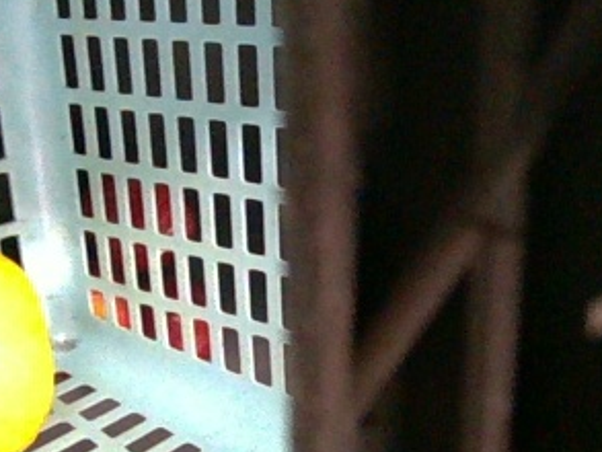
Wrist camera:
Tell me whether the point at (157, 9) is closer to the camera than the point at (21, 224).
[A] Yes
[B] No
A
How far back from the lens is the basket handle at pixel (169, 111)?
[A] 61.8cm
[B] 29.4cm
B
Checking: how far is the point at (1, 138) from my camera right now?
[A] 62.8cm
[B] 230.0cm
[C] 120.1cm
[D] 32.8cm
D
Estimate the distance between the camera and the point at (60, 122).
[A] 11.3cm
[B] 57.0cm
[C] 33.2cm
[D] 19.3cm
C
Which sits closer to the camera, the point at (264, 356) or the point at (56, 272), in this frame?
[A] the point at (264, 356)
[B] the point at (56, 272)
A
Compute the depth of the point at (134, 340) in camera coordinates.
[A] 34.4cm
[B] 16.1cm
A
